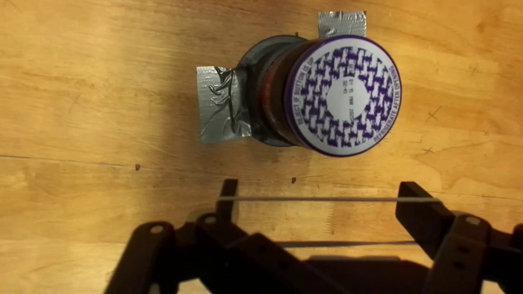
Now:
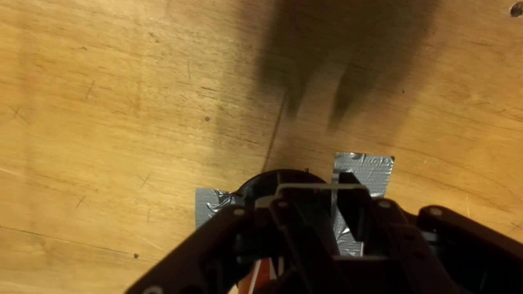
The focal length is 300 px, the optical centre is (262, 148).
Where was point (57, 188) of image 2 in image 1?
[48, 89]
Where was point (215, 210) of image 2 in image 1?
[218, 92]
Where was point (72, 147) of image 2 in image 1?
[67, 34]
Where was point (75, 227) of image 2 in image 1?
[68, 139]
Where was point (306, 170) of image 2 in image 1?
[296, 34]
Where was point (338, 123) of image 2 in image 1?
out of view
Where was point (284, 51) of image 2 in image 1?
out of view
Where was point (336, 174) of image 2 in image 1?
[322, 35]
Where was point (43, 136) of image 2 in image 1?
[36, 24]
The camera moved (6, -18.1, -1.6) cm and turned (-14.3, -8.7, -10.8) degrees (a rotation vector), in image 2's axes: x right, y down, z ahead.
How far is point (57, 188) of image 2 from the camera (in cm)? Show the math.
Match in image 1: (48, 89)
Lens distortion: small
Without the rotation = (48, 89) rotated by (14.3, 8.7, 10.8) degrees = (115, -21)
Disparity in y = -21 − 188 = -209 px
Pixels from centre = -21 − 148 = -169 px
Depth = (focal length × move down − pixels from centre × move ahead) / disparity = (300 × (-18.1) − (-169) × (-1.6)) / (-209) = (-5430 − 270.4) / (-209) = -5700.4 / (-209) = 27.3 cm
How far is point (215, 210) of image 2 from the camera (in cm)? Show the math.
Match in image 1: (218, 92)
Lens distortion: small
Without the rotation = (218, 92) rotated by (14.3, 8.7, 10.8) degrees = (282, 6)
Disparity in y = 6 − 210 = -204 px
Pixels from centre = 6 − 148 = -142 px
Depth = (focal length × move down − pixels from centre × move ahead) / disparity = (300 × (-18.1) − (-142) × (-1.6)) / (-204) = (-5430 − 227.2) / (-204) = -5657.2 / (-204) = 27.7 cm
